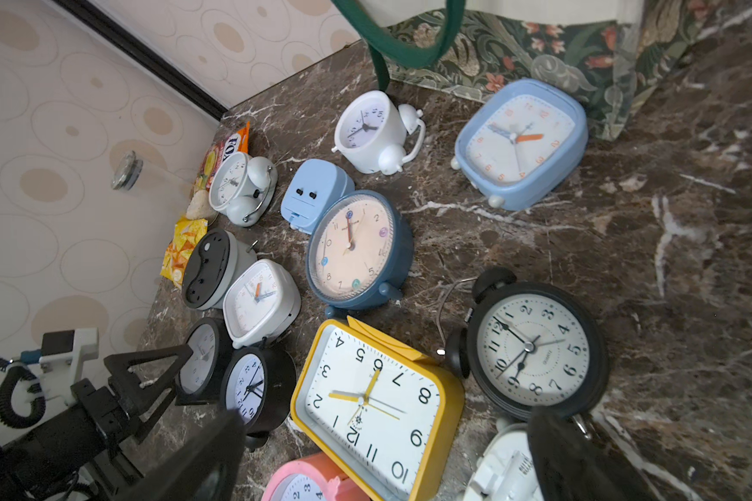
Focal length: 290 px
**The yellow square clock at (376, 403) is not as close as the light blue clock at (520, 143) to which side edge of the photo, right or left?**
Right.

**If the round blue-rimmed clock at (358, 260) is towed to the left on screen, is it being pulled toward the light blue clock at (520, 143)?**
No.

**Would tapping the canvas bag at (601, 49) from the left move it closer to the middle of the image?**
No.

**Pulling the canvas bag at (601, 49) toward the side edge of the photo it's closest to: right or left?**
Right.

